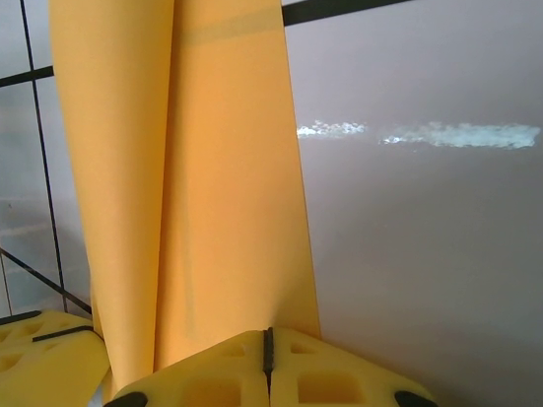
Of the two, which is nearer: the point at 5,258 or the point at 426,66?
the point at 426,66

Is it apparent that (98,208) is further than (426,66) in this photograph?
Yes

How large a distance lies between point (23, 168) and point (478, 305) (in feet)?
0.677

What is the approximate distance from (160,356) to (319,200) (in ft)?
0.295

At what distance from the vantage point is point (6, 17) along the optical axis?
17.0cm

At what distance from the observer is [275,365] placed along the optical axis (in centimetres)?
7.1

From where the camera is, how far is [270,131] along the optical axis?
0.085 metres

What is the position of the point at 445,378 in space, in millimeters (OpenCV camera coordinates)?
(31, 31, 69)

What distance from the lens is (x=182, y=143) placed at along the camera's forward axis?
0.104 meters

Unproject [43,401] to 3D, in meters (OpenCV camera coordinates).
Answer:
(-0.074, 0.064, 0.122)

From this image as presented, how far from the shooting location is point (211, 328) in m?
0.111

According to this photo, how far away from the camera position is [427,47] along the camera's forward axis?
2.44 inches

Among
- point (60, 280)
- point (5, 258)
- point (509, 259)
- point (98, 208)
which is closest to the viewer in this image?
point (509, 259)

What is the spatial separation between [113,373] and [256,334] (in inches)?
2.86

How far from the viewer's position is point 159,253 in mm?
122

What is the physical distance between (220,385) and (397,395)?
0.101ft

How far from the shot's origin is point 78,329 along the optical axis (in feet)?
0.455

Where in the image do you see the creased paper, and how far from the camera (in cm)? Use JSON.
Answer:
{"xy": [203, 165], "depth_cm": 10.0}
